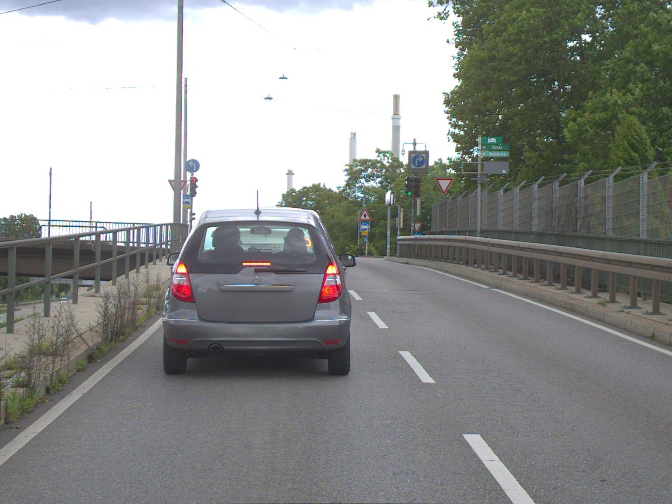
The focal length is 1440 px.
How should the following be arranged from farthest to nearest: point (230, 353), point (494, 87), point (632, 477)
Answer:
point (494, 87) > point (230, 353) > point (632, 477)

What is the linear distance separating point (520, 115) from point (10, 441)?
122ft

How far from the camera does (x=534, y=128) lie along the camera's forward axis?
146ft

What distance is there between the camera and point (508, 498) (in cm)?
799

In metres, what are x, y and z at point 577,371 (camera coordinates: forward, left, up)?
(14.60, -2.44, -1.21)

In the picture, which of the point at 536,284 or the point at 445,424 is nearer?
the point at 445,424

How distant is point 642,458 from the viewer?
9417mm

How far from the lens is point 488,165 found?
48.8 m

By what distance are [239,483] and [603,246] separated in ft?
65.7

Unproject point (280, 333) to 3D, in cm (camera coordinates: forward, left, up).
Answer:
(1293, 50, -73)

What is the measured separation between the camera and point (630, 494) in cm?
826

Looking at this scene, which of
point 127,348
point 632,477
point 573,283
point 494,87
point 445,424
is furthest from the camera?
point 494,87

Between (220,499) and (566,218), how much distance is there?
2501cm

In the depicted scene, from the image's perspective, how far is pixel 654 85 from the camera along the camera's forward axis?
129 feet

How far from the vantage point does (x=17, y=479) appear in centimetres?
834

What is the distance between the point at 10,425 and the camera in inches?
393

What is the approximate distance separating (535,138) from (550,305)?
2225 centimetres

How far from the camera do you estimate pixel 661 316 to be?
2037cm

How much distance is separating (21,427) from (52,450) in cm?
95

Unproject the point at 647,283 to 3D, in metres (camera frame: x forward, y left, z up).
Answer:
(21.59, -4.67, -0.47)

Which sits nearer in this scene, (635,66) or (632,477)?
(632,477)

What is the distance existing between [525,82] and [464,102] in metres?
6.90

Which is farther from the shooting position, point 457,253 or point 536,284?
point 457,253
